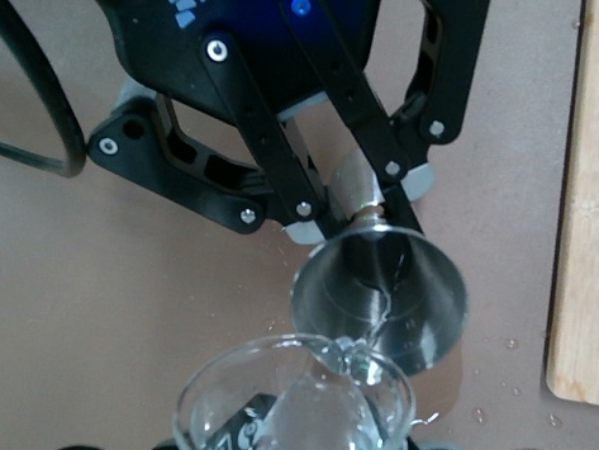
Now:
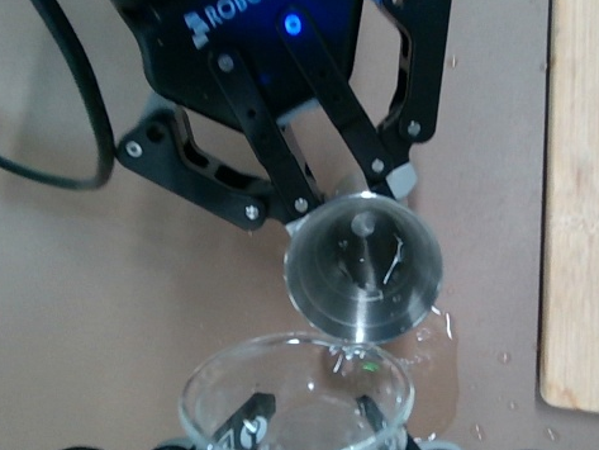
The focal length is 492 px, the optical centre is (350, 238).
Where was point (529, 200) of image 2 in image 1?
[549, 178]
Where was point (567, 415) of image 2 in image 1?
[573, 404]
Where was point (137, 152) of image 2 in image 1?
[112, 149]
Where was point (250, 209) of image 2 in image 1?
[246, 213]
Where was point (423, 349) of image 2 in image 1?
hidden
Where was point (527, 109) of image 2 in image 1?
[553, 73]
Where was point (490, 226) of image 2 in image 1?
[505, 204]
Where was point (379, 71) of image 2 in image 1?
[388, 19]
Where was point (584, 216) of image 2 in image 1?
out of view
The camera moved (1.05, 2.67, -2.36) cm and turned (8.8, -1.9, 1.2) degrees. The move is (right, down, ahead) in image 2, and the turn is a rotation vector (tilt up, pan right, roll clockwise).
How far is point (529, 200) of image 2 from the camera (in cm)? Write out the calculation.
Match in image 1: (549, 178)
Lens distortion: small
Corrected for the turn = (549, 178) rotated by (-8.8, 1.9, -1.2) degrees = (566, 249)
Parallax in y = 249 − 200 = 49 px
Pixels from centre = 249 − 238 = 11 px
Depth = (focal length × move down − pixels from centre × move ahead) / parallax = (492 × 2.67 − 11 × (-2.36)) / 49 = (1313.64 − (-25.96)) / 49 = 1339.6 / 49 = 27.3 cm
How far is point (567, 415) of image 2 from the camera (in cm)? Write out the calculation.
Match in image 1: (573, 404)
Lens distortion: small
Corrected for the turn = (573, 404) rotated by (-8.8, 1.9, -1.2) degrees = (614, 492)
Parallax in y = 492 − 415 = 77 px
Pixels from centre = 492 − 238 = 254 px
Depth = (focal length × move down − pixels from centre × move ahead) / parallax = (492 × 2.67 − 254 × (-2.36)) / 77 = (1313.64 − (-599.44)) / 77 = 1913.08 / 77 = 24.8 cm
